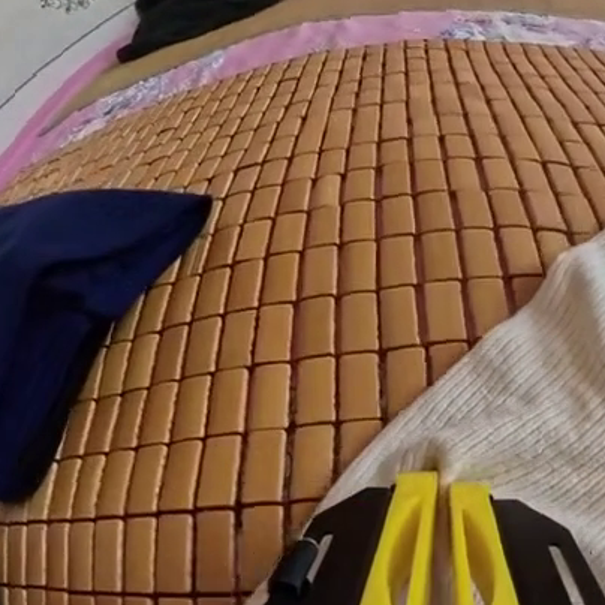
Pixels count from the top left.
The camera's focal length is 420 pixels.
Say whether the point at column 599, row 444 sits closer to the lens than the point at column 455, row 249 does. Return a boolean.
True
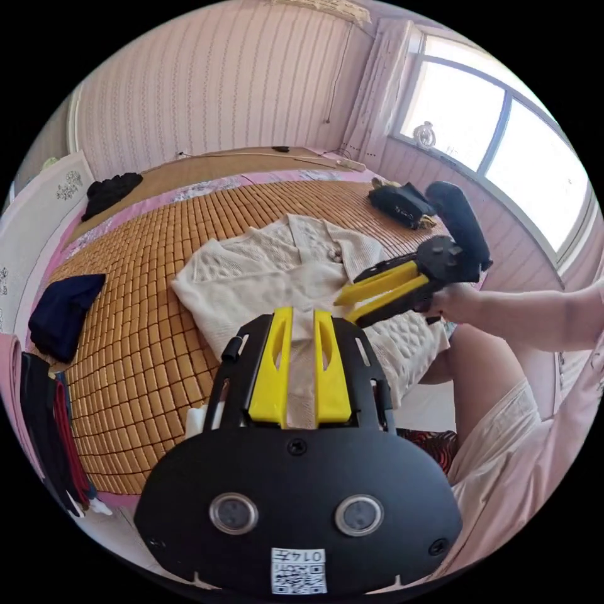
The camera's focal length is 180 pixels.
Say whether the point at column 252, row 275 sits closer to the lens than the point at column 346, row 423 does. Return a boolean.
False
